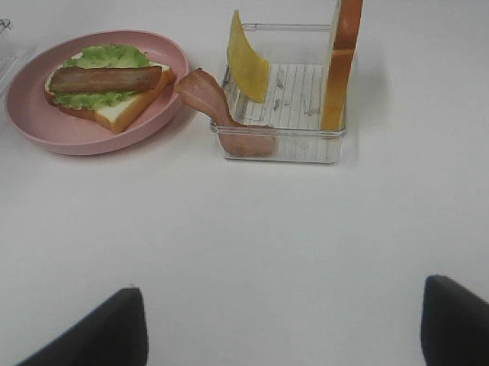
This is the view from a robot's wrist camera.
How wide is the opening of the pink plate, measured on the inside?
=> around 20 cm
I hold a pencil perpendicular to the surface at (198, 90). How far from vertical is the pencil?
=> around 39°
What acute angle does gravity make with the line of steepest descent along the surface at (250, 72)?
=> around 31°
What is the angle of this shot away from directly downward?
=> around 41°
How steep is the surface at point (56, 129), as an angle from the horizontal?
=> around 3°
